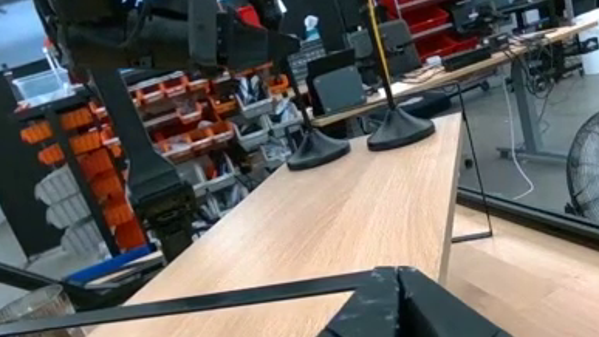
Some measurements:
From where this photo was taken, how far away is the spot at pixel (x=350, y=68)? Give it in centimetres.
260.6
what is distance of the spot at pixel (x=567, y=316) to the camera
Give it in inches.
15.2
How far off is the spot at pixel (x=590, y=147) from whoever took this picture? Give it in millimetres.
1729
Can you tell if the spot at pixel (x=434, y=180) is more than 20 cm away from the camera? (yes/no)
Yes
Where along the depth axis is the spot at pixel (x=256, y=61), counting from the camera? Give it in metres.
0.486
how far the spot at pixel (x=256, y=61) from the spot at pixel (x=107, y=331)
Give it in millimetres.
283
